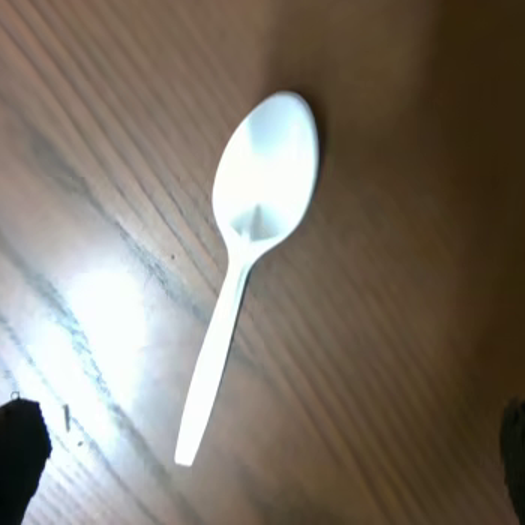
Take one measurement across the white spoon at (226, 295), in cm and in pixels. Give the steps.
True span ≈ 16.7 cm
Edge pixels: (175, 450), (294, 93)
Span in pixels = sqrt((294 - 175)^2 + (450 - 93)^2) = 376 px
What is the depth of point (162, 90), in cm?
19.5
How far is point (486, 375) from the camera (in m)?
0.224
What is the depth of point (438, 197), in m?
0.208
